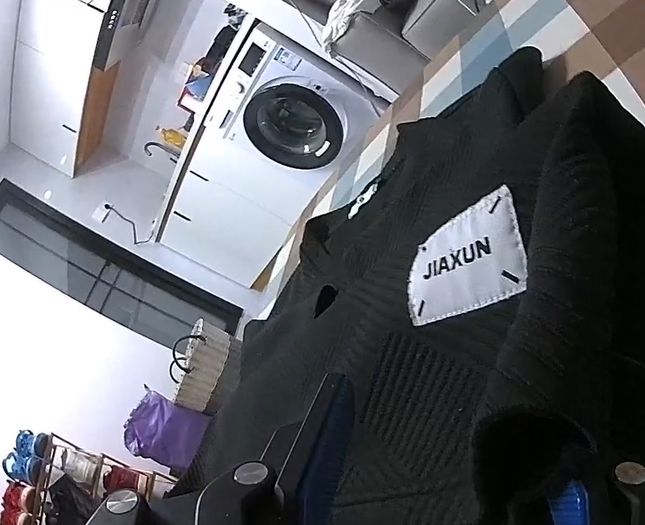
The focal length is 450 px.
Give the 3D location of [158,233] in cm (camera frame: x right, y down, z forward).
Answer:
(-132.2, -23.4, 341.9)

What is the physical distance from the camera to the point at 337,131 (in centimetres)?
225.0

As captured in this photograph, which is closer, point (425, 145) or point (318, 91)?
point (425, 145)

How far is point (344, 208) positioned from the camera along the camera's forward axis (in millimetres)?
555

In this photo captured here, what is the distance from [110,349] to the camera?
6.917 ft

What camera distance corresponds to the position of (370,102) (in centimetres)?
219.5

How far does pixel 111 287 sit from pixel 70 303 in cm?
109.2

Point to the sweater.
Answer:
[417,395]

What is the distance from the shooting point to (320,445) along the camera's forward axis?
91mm

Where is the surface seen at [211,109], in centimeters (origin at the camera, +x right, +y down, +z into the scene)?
(-65.9, -84.6, 240.3)

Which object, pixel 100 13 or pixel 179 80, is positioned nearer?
pixel 100 13

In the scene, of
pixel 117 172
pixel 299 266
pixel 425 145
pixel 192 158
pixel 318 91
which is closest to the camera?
pixel 425 145

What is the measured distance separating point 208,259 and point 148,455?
2037mm

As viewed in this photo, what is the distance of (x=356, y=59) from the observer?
1.763 metres

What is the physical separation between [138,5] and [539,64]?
118.54 inches

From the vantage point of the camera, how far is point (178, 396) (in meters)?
1.821

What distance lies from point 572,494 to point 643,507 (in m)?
0.015

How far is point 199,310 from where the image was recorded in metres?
3.498
